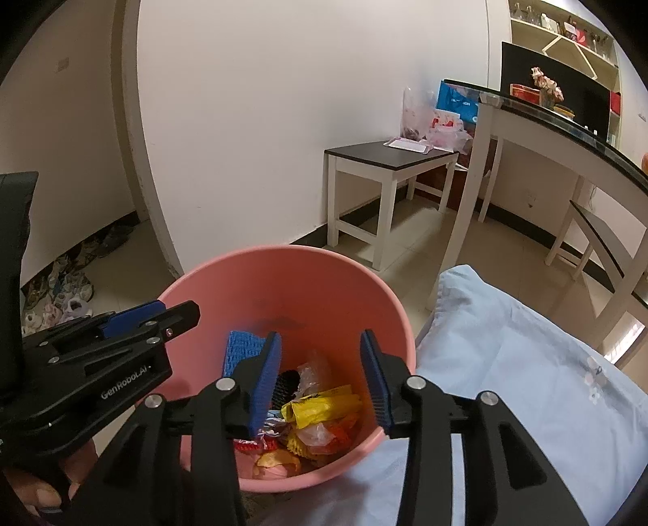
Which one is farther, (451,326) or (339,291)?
(339,291)

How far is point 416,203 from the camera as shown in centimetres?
158.1

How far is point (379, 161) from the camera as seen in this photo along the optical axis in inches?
30.91

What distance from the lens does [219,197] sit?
0.668m

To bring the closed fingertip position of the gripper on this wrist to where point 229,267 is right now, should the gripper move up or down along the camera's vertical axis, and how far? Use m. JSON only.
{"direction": "up", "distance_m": 0.044}

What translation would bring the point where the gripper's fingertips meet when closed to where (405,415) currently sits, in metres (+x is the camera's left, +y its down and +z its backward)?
(-0.025, 0.008, 0.064)

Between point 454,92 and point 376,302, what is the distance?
1723mm

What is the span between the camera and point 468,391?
0.157 m

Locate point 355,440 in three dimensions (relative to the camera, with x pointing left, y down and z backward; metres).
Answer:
(-0.035, 0.181, -0.226)

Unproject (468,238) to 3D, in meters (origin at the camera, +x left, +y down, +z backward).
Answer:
(-0.854, -0.213, -1.271)

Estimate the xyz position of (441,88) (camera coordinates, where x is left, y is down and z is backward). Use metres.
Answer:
(-0.787, -1.232, -1.168)

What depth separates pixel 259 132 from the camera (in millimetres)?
654

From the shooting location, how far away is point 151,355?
0.259ft

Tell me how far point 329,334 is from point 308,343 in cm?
4.4

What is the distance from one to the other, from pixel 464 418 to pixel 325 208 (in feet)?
3.485

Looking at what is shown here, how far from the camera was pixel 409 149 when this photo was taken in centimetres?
101.4

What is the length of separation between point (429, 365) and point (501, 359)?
0.079 m

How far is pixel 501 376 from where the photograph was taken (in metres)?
0.164

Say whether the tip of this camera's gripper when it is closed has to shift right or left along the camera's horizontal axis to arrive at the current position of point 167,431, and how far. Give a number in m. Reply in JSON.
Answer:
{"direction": "left", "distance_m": 0.051}

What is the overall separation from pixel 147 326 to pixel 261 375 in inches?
2.75

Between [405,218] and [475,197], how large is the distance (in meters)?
0.864

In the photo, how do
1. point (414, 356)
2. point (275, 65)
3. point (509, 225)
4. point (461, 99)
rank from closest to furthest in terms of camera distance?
point (414, 356)
point (275, 65)
point (461, 99)
point (509, 225)

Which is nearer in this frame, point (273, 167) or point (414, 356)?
point (414, 356)

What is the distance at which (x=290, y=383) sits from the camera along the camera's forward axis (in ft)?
1.086

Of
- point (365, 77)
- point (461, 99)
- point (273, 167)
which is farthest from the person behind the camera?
point (461, 99)

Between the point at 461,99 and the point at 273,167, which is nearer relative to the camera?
the point at 273,167

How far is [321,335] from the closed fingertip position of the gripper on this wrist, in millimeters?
174
